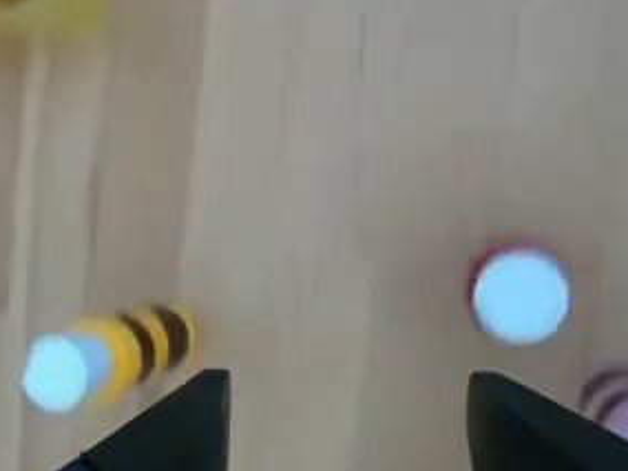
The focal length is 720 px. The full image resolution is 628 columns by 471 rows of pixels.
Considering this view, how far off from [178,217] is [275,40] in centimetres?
9.4

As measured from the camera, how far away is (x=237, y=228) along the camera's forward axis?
13.29 inches

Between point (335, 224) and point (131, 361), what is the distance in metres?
0.110

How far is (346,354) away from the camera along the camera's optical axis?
1.073ft

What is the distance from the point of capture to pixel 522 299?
215 millimetres

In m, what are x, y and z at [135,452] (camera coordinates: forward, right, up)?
(0.074, -0.019, -0.023)

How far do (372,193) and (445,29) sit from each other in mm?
77

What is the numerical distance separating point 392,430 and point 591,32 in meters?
0.190

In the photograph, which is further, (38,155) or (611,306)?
(38,155)

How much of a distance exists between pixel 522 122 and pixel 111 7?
20.1cm

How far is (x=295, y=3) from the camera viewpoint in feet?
1.084

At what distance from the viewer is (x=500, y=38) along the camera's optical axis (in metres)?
0.312

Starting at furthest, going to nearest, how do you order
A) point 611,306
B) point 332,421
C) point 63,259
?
point 63,259
point 332,421
point 611,306

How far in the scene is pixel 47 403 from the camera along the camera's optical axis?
0.249 metres

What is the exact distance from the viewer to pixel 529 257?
8.57 inches

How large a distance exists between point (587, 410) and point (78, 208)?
25.1 centimetres

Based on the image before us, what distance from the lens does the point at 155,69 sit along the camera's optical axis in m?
0.345

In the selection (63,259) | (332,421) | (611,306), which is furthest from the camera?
(63,259)

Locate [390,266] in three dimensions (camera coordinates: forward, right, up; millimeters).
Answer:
(322, 34, -14)

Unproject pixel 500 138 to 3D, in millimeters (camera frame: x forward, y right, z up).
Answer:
(312, 79, 41)

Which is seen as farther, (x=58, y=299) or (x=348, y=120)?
(x=58, y=299)

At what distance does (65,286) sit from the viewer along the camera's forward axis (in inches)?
14.05
